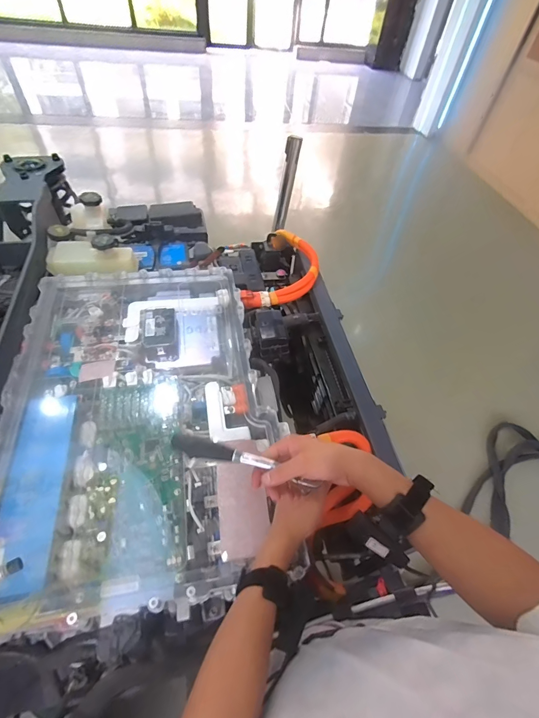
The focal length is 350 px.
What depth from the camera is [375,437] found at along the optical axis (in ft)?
2.277

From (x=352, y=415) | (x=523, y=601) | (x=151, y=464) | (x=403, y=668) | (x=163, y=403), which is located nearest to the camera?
(x=403, y=668)

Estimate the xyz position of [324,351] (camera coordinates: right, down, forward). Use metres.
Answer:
(0.141, -0.021, 0.893)

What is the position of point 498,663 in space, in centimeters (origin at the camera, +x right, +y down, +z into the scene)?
(15.3, 20.3, 23.4)

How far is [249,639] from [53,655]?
0.346m

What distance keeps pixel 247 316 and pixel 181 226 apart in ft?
1.624

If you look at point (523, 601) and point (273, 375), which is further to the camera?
point (273, 375)

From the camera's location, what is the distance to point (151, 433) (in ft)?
2.004

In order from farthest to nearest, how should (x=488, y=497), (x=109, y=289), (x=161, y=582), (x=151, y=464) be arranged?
(x=488, y=497) > (x=109, y=289) > (x=151, y=464) > (x=161, y=582)

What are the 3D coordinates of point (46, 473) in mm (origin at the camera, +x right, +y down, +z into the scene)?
(-352, 180, 556)

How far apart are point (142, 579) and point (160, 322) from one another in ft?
1.537

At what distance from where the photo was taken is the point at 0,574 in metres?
0.405

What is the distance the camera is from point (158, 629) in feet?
1.772

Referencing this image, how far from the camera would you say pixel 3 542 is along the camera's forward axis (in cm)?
49.6

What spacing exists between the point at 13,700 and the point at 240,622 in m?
0.480

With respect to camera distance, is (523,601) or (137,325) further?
(137,325)

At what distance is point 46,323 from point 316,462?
646 millimetres

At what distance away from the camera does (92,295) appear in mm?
806

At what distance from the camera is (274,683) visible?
1.189 feet

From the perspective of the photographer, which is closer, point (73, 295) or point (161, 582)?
point (161, 582)

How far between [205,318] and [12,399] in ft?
1.312

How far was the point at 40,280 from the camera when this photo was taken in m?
0.784

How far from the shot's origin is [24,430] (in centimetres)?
58.9
